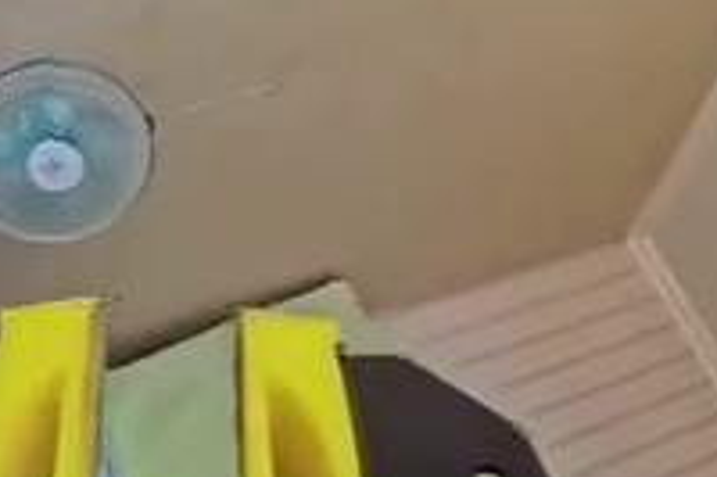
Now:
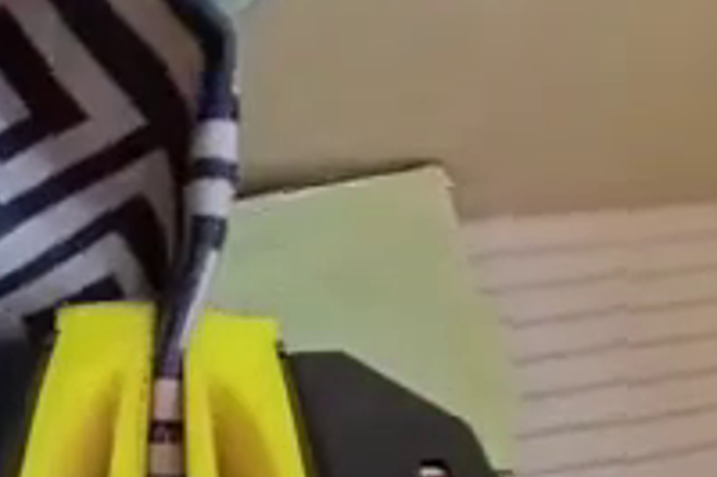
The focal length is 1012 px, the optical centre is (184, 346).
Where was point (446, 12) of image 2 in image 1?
[318, 145]
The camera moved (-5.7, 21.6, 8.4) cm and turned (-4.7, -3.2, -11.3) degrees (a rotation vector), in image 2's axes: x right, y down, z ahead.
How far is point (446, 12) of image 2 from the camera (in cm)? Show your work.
Same point in image 1: (318, 145)
Lens distortion: too large to triangulate
Depth ≈ 255.1 cm
